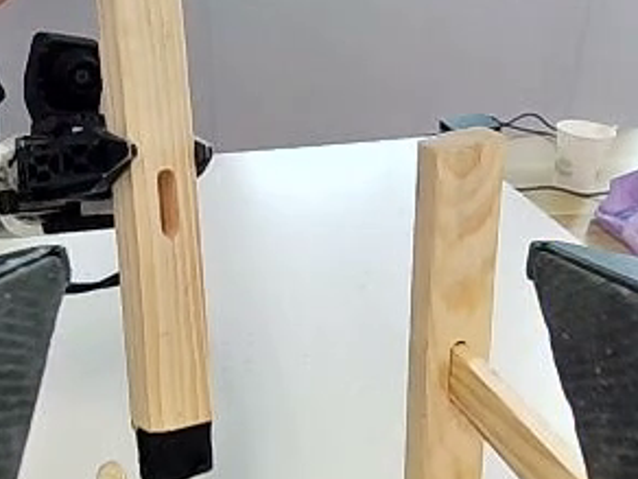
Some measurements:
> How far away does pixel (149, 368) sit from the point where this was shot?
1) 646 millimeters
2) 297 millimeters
2
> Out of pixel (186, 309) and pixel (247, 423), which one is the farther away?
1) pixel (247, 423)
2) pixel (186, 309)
1
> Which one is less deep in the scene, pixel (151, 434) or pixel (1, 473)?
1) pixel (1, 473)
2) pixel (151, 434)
1
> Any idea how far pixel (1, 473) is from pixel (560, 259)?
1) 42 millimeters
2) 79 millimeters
2
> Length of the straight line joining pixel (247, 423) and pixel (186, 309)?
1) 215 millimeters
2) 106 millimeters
1
